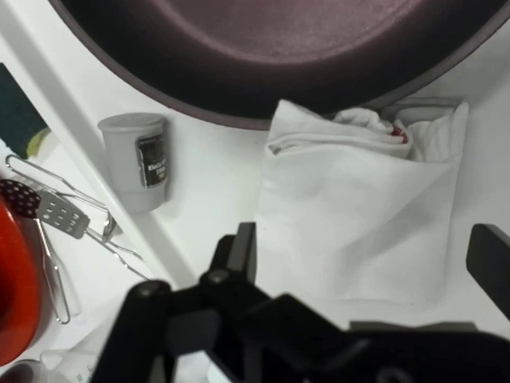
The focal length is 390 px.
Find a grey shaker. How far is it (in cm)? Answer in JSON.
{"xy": [130, 159], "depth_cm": 28.3}
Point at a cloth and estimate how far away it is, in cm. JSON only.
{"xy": [356, 223], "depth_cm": 21.8}
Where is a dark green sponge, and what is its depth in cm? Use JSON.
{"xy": [8, 108], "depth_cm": 31.5}
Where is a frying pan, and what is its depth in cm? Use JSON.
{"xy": [287, 53], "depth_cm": 26.6}
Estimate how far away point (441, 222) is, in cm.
25.8
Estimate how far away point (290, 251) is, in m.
0.26
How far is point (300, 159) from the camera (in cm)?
20.5
